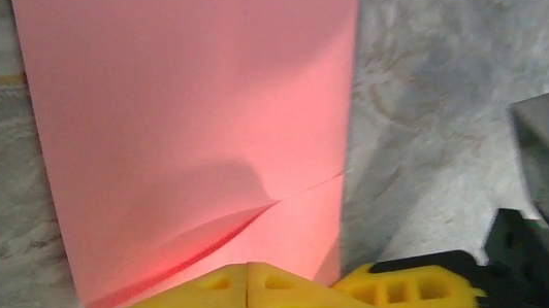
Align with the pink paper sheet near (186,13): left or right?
left
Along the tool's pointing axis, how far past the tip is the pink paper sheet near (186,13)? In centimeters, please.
2.7 cm
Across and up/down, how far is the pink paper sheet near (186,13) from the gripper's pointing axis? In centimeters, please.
left by 1.4 cm and up by 5.6 cm
